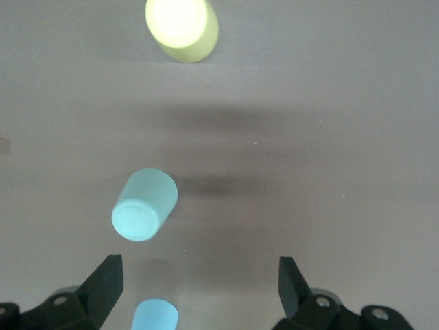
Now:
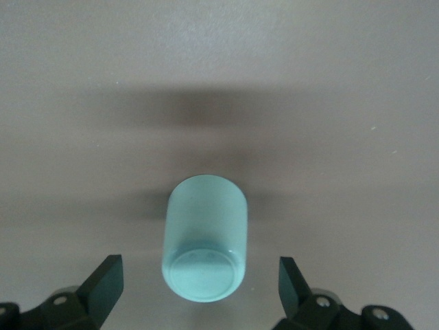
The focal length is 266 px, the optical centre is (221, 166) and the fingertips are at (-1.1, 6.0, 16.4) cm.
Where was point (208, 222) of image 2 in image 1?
[145, 193]
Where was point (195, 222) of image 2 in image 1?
[140, 190]
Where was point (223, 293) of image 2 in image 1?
[146, 234]
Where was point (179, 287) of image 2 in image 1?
[118, 225]
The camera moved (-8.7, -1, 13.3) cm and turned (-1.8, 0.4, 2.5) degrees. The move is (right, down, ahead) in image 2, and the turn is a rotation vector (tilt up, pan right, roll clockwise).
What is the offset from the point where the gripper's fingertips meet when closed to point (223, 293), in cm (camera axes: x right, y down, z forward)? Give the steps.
In image 1: (146, 234)
Lens distortion: small
With the camera's turn undone = (146, 234) rotated by (1.8, -0.4, -2.5) degrees = (147, 229)
Parallax in x = 147 - 223 = -76 px
Pixels from centre = 147 - 221 = -74 px
Depth = (focal length * move right - pixels from centre * move ahead) / parallax = (266 * (-8.7) - (-74) * 13.3) / (-76) = (-2314.2 - (-984.2)) / (-76) = -1330 / (-76) = 17.5 cm
Right of the camera = (x - centre x) * depth / focal length = (223 - 221) * 17.5 / 266 = 0.1 cm
Down from the camera = (y - centre y) * depth / focal length = (293 - 166) * 17.5 / 266 = 8.4 cm
Offset = (right, down, depth) - fingertips = (0.1, 8.4, 17.5) - (-1.1, 6.0, 16.4) = (1.2, 2.4, 1.1) cm
Between the fingers? no
